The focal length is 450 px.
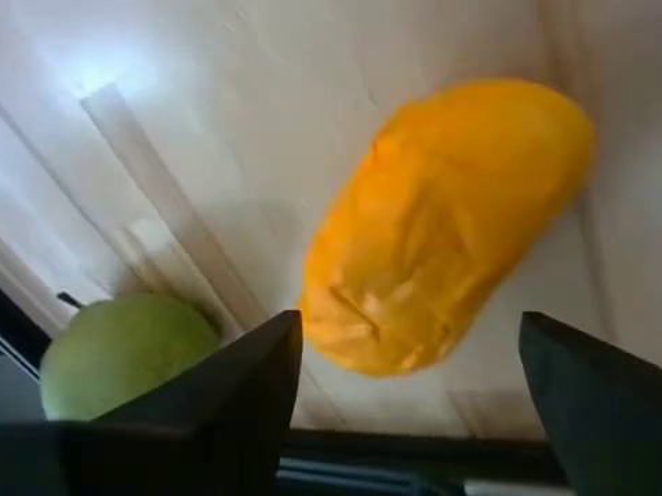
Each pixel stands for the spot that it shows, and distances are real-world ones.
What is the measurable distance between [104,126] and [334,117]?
0.326 ft

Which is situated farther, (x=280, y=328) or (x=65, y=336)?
(x=65, y=336)

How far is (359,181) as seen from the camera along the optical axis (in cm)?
10.6

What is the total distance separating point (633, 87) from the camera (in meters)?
0.102

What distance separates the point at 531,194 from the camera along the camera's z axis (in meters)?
0.089

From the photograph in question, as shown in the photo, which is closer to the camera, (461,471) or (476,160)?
(476,160)

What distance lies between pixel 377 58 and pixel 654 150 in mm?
77

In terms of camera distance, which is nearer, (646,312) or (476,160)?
(476,160)

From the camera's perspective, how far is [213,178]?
0.176 meters

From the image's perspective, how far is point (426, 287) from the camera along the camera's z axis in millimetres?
101

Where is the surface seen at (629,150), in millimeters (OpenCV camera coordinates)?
(79, -26, 110)

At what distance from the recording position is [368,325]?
0.359 ft

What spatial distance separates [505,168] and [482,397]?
5.32 inches

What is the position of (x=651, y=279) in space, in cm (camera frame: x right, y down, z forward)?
(9.8, 1.0, 12.7)

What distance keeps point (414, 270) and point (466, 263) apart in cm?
1.2

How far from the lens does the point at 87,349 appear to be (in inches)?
7.89

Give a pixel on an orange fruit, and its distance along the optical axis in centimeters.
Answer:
[444,219], 9.3 centimeters

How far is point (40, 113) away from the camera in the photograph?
193 mm
